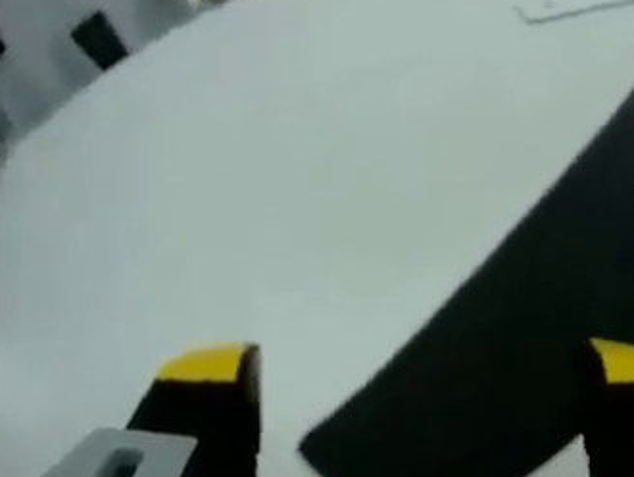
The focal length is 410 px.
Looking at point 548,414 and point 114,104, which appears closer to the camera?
point 548,414

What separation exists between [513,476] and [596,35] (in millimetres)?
361

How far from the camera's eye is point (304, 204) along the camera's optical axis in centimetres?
30.9

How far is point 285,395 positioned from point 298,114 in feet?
0.88

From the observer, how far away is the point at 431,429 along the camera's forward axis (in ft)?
0.59

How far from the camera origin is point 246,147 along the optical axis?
39.6 centimetres

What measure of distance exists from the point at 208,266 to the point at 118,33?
247.0cm

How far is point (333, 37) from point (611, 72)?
338mm

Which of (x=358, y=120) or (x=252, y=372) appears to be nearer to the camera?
(x=252, y=372)

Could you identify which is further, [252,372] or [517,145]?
[517,145]

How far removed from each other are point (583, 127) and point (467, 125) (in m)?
0.09

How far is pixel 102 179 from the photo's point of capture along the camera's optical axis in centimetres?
53.2

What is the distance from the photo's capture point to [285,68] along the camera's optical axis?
471 millimetres

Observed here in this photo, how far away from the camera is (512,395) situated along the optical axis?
16.9cm

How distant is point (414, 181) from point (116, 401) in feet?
0.95

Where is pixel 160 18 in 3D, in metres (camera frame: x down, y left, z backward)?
(-1.393, 1.149, -2.344)

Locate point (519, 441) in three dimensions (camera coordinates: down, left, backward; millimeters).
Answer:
(97, -85, -155)

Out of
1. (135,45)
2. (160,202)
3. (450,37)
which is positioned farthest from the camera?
(135,45)

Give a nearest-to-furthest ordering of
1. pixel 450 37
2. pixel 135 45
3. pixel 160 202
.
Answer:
pixel 450 37, pixel 160 202, pixel 135 45

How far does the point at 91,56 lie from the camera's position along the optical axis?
194.1 centimetres

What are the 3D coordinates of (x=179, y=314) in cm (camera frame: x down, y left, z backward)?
(6.0, 10.9, -30.4)

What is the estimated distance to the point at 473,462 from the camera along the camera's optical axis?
16.0 cm

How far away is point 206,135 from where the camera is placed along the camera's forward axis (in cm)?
45.4
